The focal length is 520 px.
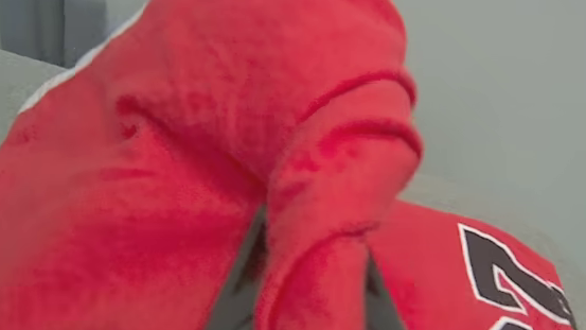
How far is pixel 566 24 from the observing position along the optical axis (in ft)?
1.557

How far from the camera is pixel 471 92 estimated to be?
54.2 centimetres

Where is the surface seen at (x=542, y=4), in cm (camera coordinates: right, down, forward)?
(22.3, -14.4, 46.5)

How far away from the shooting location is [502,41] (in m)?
0.496

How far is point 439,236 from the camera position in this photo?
23.2 centimetres

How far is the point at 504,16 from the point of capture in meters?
0.477

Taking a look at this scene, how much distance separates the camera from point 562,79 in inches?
20.22

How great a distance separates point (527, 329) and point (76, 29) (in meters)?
0.504

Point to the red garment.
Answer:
[91,256]

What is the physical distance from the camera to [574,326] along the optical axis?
0.227 m

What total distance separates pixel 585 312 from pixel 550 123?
1.126 feet

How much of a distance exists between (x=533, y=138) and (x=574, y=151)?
52mm

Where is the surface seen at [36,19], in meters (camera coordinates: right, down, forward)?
(-0.261, -0.149, 0.545)

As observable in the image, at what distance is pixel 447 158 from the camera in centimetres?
60.8
